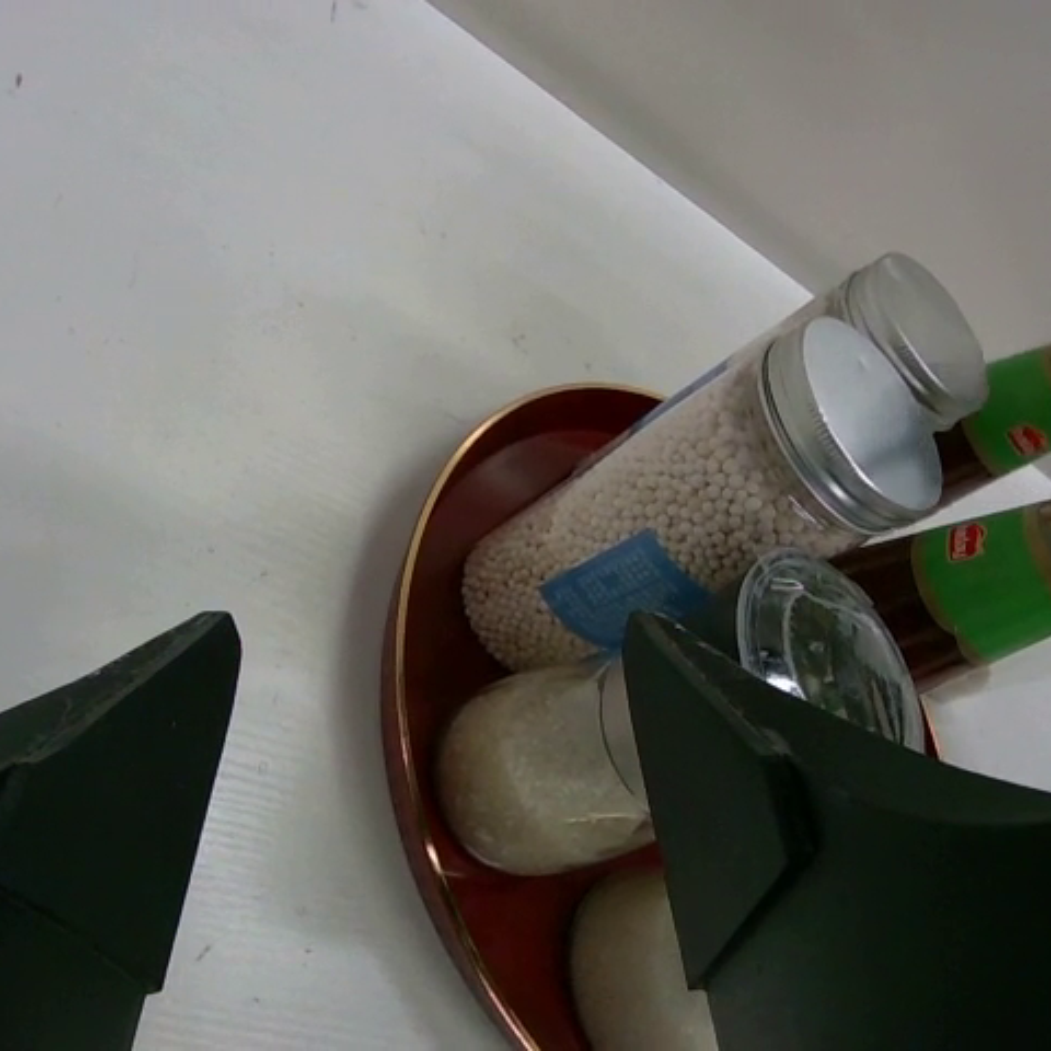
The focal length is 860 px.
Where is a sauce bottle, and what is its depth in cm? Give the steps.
Pixel: (968, 592)
Edges: (1003, 513), (1042, 639)
Apparent size = √((1042 − 1003)² + (639 − 513)²) = 132 px
True size ≈ 3.5 cm
Depth = focal length × true size ÷ apparent size = 860 × 3.5 ÷ 132 = 22.8 cm
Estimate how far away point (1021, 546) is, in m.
0.223
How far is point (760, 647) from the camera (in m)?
0.181
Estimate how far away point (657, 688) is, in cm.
12.7
